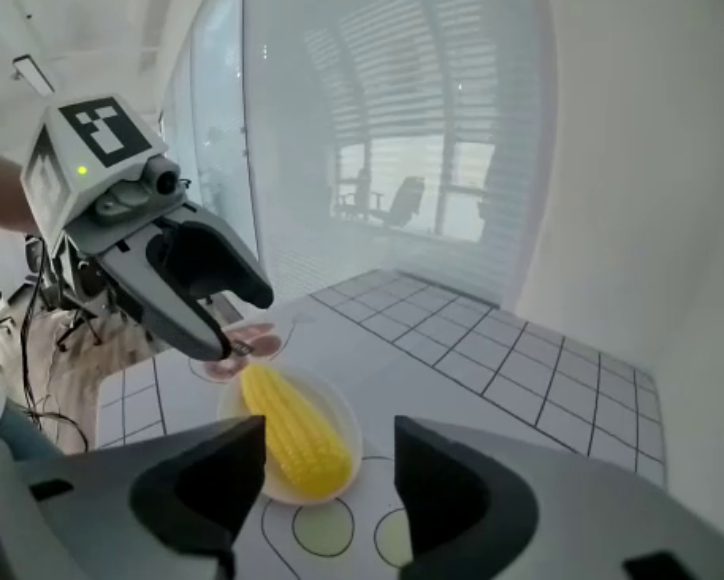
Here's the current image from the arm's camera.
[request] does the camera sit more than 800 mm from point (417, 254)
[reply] No
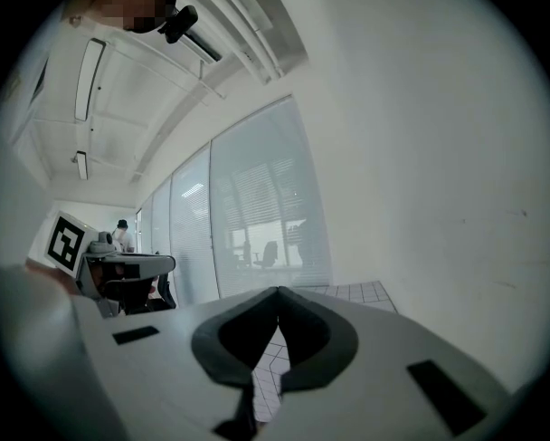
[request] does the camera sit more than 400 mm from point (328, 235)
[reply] Yes
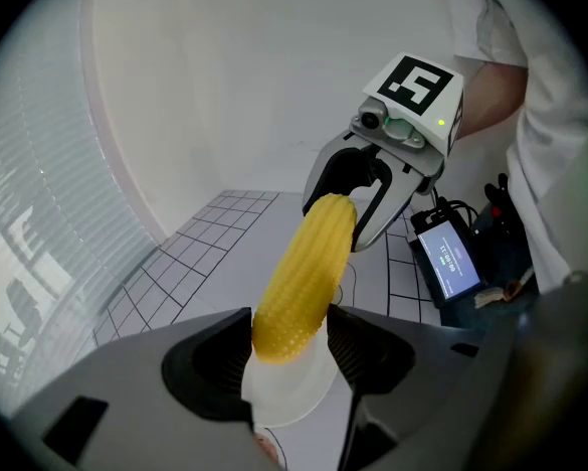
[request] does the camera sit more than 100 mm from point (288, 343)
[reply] No
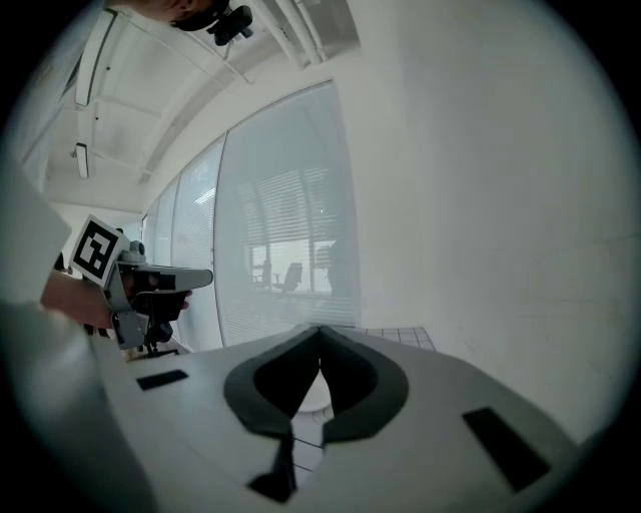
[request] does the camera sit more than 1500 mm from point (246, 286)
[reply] No
